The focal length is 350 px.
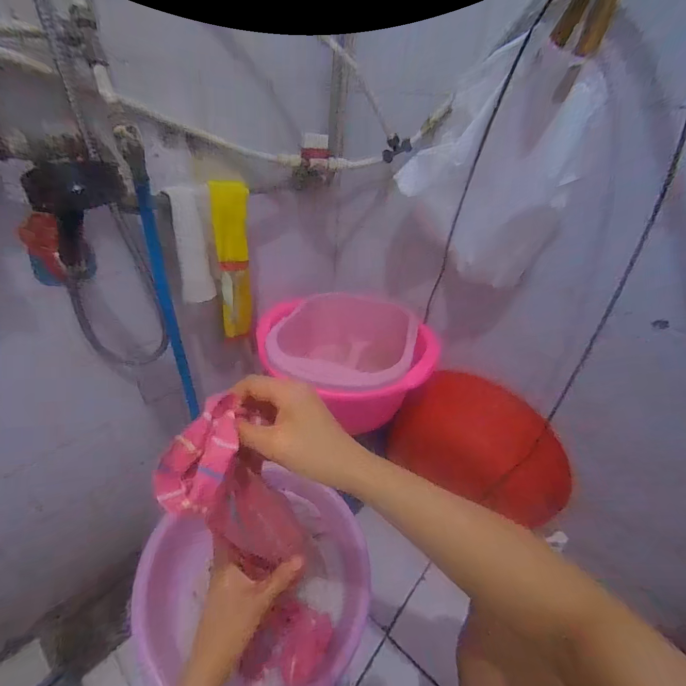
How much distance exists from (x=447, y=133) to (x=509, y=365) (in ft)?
1.696

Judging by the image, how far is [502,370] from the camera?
0.836 m

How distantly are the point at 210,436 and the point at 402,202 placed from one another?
0.757 m

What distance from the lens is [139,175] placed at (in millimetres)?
477

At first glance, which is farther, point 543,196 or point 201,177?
point 201,177

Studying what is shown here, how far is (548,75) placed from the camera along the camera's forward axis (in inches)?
20.12

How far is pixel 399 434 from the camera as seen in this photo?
2.888 ft

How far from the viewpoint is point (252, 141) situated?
0.708m

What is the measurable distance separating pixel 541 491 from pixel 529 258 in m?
0.546

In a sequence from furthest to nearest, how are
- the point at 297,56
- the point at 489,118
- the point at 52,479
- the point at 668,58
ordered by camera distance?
the point at 52,479 > the point at 297,56 > the point at 489,118 > the point at 668,58

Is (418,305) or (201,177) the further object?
(418,305)

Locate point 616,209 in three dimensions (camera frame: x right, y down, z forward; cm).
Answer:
(43.3, -21.2, 54.9)

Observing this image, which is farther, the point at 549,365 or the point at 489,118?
the point at 549,365

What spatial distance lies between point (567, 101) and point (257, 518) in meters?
0.855

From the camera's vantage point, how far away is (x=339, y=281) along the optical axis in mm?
1084

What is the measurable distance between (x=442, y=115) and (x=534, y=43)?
178 mm

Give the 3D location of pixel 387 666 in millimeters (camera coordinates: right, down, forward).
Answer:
(108, 781, 837)

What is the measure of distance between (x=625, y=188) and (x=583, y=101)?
0.499 ft

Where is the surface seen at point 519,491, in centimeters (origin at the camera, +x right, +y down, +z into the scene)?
(42.0, 35.3, 82.5)

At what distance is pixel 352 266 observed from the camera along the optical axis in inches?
40.87

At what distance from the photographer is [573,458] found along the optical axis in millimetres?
890

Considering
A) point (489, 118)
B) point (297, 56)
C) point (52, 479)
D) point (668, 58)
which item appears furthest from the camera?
point (52, 479)

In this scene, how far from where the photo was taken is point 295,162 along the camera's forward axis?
0.721 meters
